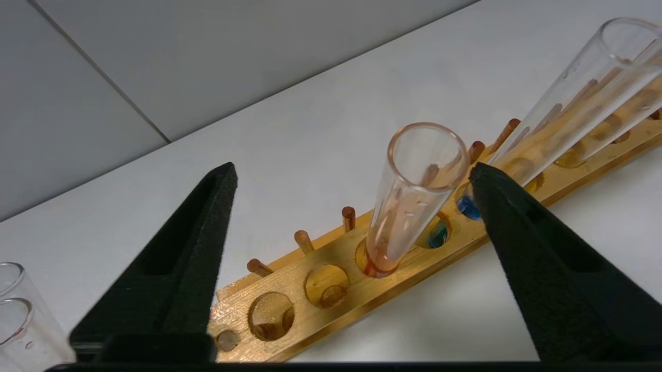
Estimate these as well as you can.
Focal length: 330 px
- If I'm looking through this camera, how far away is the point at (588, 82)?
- About 9.6 cm
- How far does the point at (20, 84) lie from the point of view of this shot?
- About 22.1 cm
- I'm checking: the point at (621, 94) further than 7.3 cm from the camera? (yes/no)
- Yes
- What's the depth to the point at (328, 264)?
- About 16.5 cm
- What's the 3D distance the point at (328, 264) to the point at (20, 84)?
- About 23.8 cm
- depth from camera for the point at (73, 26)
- About 20.8 cm
